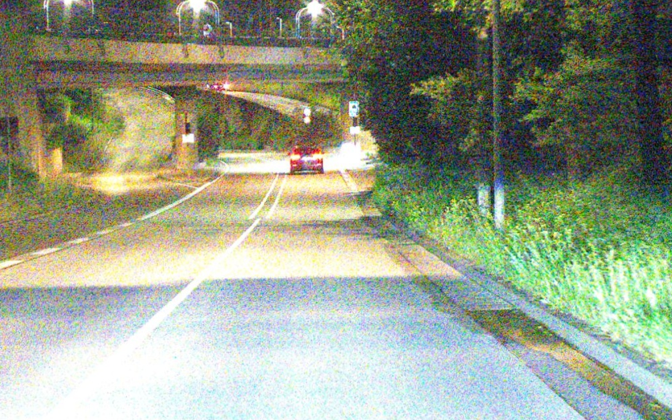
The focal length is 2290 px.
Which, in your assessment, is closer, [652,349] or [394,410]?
[394,410]

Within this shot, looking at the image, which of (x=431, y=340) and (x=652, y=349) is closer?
(x=652, y=349)

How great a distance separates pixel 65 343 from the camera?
20.2 m

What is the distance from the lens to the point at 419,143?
6512 cm

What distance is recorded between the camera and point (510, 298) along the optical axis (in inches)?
1057

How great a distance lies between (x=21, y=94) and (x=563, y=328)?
58719 mm

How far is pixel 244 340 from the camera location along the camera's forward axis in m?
20.3

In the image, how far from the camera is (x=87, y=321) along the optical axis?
23.1 meters

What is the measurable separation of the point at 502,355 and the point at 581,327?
4.60 ft

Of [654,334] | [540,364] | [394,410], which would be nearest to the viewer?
[394,410]

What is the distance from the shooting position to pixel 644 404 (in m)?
14.7

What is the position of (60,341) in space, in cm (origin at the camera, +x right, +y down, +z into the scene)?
(-244, 115, 2022)

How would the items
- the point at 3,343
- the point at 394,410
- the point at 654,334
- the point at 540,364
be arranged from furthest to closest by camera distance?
the point at 3,343
the point at 540,364
the point at 654,334
the point at 394,410

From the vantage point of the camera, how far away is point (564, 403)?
49.5ft

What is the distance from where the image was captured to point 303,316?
944 inches

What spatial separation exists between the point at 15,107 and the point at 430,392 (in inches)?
2472

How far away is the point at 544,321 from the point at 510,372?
18.3 ft

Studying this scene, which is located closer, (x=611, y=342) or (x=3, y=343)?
(x=611, y=342)

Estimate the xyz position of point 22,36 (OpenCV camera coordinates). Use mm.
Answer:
(-10965, -6016, 79891)

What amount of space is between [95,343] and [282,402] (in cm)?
545

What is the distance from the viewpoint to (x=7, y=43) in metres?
76.5

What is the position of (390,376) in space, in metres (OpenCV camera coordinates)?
(0.41, 1.24, 17.16)

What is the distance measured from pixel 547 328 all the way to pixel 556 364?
412 centimetres
